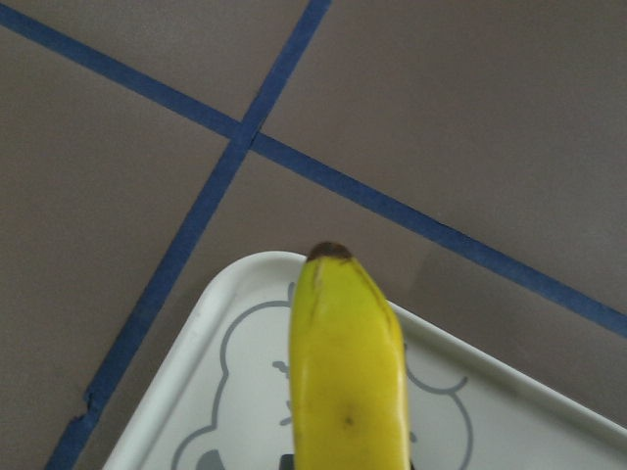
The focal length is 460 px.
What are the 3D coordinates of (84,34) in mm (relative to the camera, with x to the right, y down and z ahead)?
(-109, -97, 216)

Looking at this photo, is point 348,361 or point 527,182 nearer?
point 348,361

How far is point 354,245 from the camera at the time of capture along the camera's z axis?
0.671 feet

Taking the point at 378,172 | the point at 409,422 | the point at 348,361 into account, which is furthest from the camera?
the point at 378,172

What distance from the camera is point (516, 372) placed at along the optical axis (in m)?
0.191

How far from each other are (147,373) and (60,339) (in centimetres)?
3.9

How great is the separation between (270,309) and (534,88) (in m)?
0.167

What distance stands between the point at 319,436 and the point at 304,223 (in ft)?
0.356

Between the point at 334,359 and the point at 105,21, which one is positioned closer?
the point at 334,359

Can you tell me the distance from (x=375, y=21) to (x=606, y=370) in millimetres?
195

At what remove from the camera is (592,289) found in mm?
207

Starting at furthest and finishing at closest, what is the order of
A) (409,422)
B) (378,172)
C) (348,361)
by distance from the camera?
(378,172) → (409,422) → (348,361)

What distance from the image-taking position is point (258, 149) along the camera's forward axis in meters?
0.211

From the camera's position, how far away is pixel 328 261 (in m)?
0.128

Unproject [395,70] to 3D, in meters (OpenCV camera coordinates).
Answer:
(0.040, -0.081, 0.222)

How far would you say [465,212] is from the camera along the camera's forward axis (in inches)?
8.28

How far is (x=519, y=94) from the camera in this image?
22.3cm

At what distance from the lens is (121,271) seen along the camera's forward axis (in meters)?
0.196

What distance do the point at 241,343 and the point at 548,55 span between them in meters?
0.204

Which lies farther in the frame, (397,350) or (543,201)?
(543,201)

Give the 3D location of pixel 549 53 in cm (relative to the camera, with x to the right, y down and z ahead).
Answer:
(11.8, -9.3, 22.8)

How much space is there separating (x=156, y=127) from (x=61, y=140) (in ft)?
0.139

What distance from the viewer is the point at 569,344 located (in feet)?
0.662
